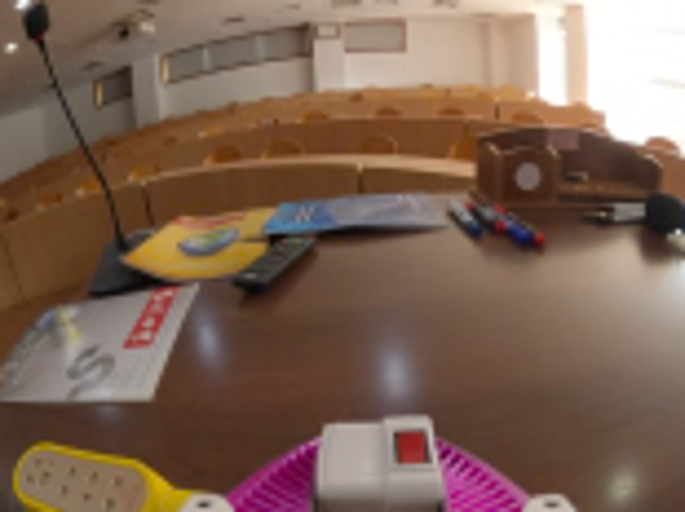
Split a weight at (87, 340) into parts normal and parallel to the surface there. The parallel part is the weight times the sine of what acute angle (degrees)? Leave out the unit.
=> 0
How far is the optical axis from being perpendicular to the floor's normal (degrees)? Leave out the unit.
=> 24
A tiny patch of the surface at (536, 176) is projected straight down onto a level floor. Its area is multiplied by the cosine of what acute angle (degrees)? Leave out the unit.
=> 81
